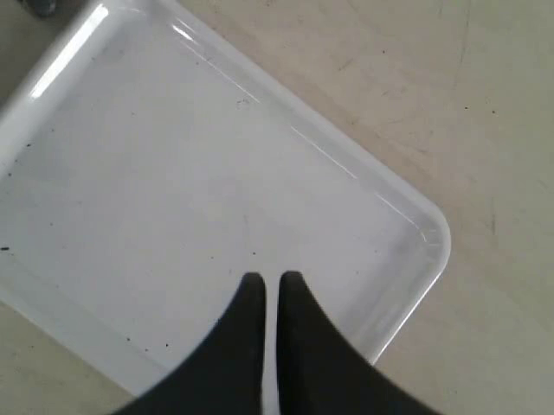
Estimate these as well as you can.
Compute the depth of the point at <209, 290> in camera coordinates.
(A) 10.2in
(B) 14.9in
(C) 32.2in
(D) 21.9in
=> (A)
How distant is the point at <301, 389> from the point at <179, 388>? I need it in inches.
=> 0.7in
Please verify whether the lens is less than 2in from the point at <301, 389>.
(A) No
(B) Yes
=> (A)
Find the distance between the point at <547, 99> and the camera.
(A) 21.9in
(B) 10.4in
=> (B)
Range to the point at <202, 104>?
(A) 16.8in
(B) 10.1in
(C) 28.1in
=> (B)
